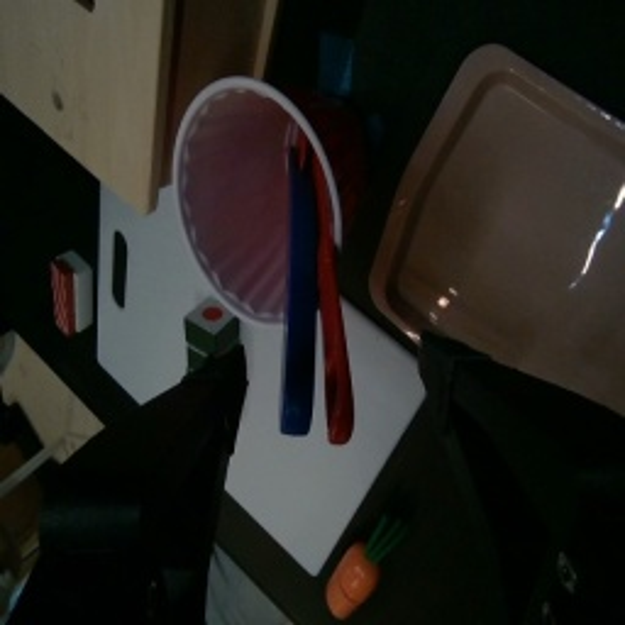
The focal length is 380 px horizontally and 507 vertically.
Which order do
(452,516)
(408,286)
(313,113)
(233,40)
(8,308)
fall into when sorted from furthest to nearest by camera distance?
(8,308)
(452,516)
(408,286)
(233,40)
(313,113)

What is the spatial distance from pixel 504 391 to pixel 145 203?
217 mm

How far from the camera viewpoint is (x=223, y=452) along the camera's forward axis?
119 millimetres

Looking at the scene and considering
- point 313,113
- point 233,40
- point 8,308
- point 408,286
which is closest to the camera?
point 313,113

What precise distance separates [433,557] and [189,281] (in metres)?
0.315

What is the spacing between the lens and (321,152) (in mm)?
191

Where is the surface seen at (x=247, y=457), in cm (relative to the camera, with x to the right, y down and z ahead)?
(-7.8, 12.5, 44.2)

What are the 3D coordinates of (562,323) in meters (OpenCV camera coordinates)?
(0.162, 0.005, 0.248)

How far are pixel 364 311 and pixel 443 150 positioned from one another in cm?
11.2

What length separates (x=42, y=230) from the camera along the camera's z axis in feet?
1.615

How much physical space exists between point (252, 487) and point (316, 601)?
137 millimetres

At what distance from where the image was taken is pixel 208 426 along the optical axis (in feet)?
0.343

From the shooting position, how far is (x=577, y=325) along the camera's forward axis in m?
0.245

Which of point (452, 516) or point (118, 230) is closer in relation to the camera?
point (452, 516)

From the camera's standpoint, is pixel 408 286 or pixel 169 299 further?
pixel 169 299

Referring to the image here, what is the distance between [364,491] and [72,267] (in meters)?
0.392

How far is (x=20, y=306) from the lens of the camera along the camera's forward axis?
592mm

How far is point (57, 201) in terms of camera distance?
45.7 centimetres

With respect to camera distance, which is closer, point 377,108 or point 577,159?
point 577,159

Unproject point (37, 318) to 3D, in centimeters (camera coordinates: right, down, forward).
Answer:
(-42.4, 0.6, 57.8)

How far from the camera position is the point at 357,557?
0.376 m

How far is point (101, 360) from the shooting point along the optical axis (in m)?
0.529

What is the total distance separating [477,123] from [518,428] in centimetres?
19.2
